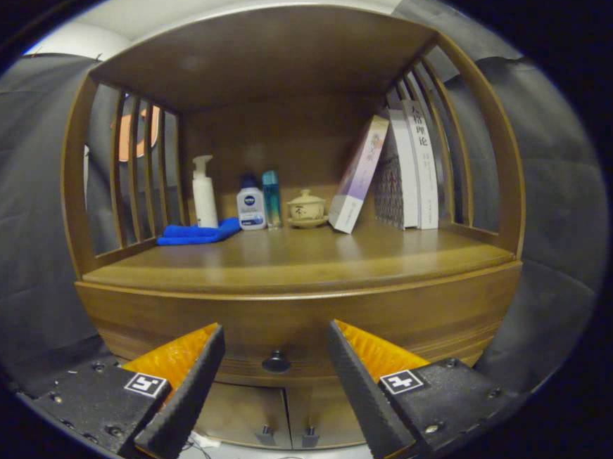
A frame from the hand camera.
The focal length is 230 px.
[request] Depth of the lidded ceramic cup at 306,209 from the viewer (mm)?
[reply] Roughly 441 mm.
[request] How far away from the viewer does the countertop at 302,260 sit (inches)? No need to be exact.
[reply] Roughly 10 in.
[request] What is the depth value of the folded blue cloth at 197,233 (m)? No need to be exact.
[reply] Roughly 0.38 m.
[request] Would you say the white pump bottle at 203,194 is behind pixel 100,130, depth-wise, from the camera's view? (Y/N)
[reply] N.
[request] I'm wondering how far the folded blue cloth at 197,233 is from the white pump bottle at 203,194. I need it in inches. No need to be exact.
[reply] Roughly 4 in.
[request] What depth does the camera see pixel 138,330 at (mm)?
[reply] Roughly 177 mm.
